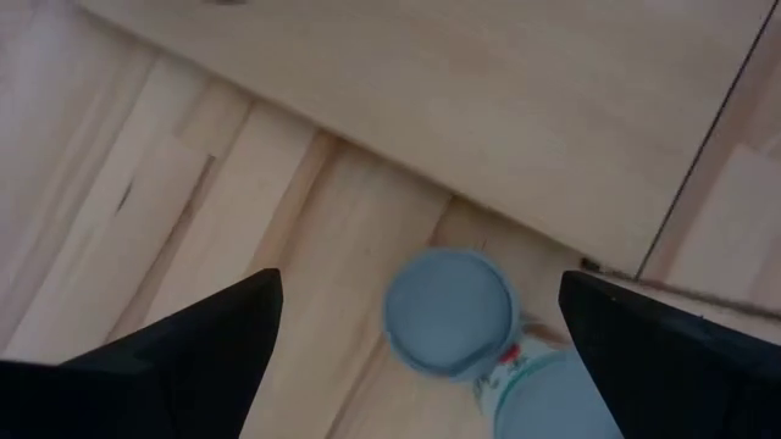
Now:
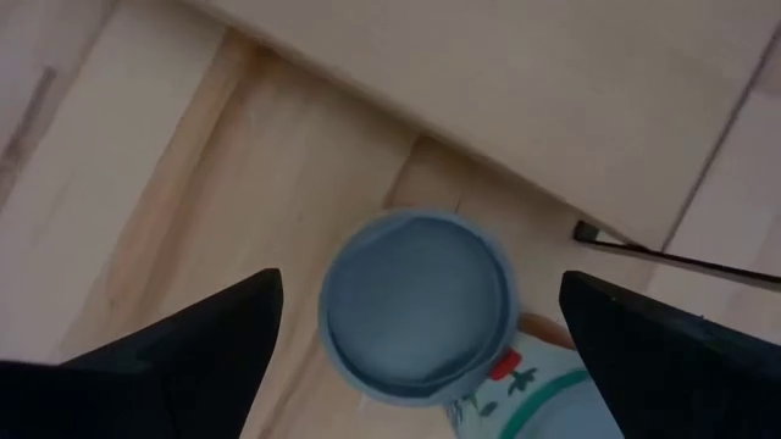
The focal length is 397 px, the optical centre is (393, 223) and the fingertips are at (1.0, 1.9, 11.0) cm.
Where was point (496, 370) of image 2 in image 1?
[503, 358]
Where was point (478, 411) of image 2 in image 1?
[490, 386]
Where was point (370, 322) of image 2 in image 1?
[417, 324]
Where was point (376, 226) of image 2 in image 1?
[420, 259]
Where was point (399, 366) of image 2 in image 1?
[438, 354]
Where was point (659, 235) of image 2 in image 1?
[635, 264]
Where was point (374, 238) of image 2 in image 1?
[416, 268]
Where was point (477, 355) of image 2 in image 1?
[492, 348]
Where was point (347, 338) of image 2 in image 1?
[402, 334]
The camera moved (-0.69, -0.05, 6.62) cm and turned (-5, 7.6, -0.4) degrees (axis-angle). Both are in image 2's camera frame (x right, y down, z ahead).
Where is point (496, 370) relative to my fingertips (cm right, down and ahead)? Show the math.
In image 1: (503, 358)
Lens distortion: small
Corrected for the turn = (503, 358) rotated by (5, -7.6, 0.4) degrees = (445, 318)
Parallax in y = 318 - 370 = -52 px
Pixels from centre = 318 - 223 = 95 px
Depth = (focal length * move down - pixels from centre * move ahead) / parallax = (397 * (-0.05) - 95 * 6.62) / (-52) = (-19.85 - 628.9) / (-52) = -648.75 / (-52) = 12.5 cm
Right of the camera = (x - centre x) * depth / focal length = (496 - 393) * 12.5 / 397 = 3.2 cm
Down from the camera = (y - centre y) * depth / focal length = (370 - 223) * 12.5 / 397 = 4.6 cm
From the fingertips = (right, down, depth) - fingertips = (3.2, 4.6, 12.5) - (1.0, 1.9, 11.0) = (2.2, 2.7, 1.5) cm
Is that point where the fingertips would close? no
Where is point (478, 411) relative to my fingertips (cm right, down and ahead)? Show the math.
In image 1: (490, 386)
Lens distortion: small
Corrected for the turn = (490, 386) rotated by (5, -7.6, 0.4) degrees = (433, 344)
Parallax in y = 344 - 411 = -67 px
Pixels from centre = 344 - 223 = 121 px
Depth = (focal length * move down - pixels from centre * move ahead) / parallax = (397 * (-0.05) - 121 * 6.62) / (-67) = (-19.85 - 801.02) / (-67) = -820.87 / (-67) = 12.3 cm
Right of the camera = (x - centre x) * depth / focal length = (478 - 393) * 12.3 / 397 = 2.6 cm
Down from the camera = (y - centre y) * depth / focal length = (411 - 223) * 12.3 / 397 = 5.8 cm
From the fingertips = (right, down, depth) - fingertips = (2.6, 5.8, 12.3) - (1.0, 1.9, 11.0) = (1.6, 3.9, 1.3) cm
Is that point where the fingertips would close? no
